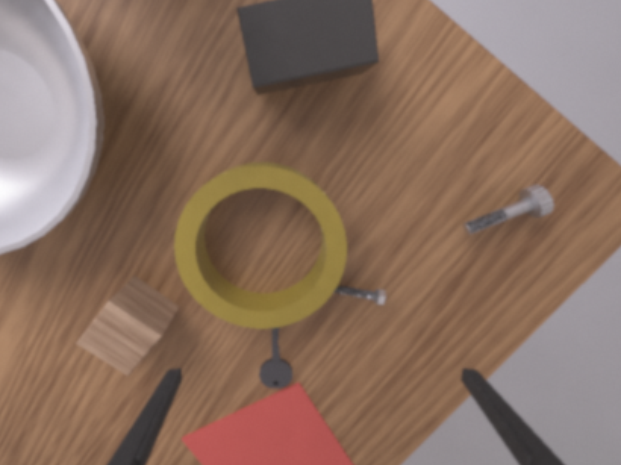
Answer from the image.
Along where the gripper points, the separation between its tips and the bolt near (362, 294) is 11 centimetres.
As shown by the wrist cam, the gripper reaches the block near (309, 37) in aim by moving up.
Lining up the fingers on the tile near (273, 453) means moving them 2 centimetres to the left and 17 centimetres down.
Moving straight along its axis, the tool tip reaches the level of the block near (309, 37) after 8 centimetres.
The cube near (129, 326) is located 13 centimetres from the end effector's fingertips.
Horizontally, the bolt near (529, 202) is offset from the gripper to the right.
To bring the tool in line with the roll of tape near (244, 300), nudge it left.
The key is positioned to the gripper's left.
